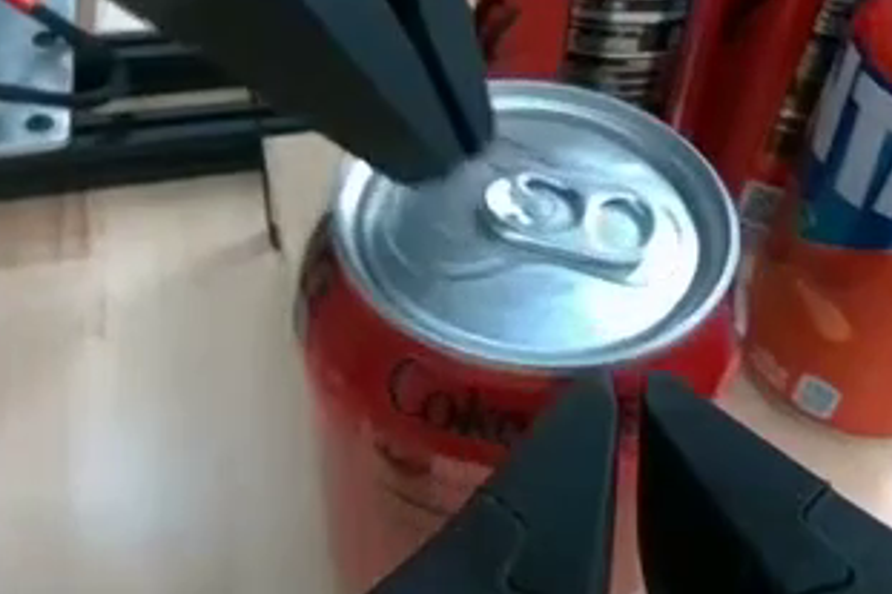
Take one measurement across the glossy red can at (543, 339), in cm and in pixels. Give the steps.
Physical size ≈ 5.7 cm
Edges: (299, 337), (735, 341)
Apparent size = √((735 − 299)² + (341 − 337)²) = 436 px
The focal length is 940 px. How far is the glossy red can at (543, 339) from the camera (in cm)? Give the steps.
Distance = focal length × physical size / apparent size = 940 × 5.7 / 436 = 12.3 cm
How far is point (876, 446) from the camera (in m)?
0.25
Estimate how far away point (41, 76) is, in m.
0.35
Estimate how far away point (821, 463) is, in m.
0.25
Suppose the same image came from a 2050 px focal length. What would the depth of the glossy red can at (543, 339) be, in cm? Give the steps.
Distance = focal length × physical size / apparent size = 2050 × 5.7 / 436 = 26.8 cm
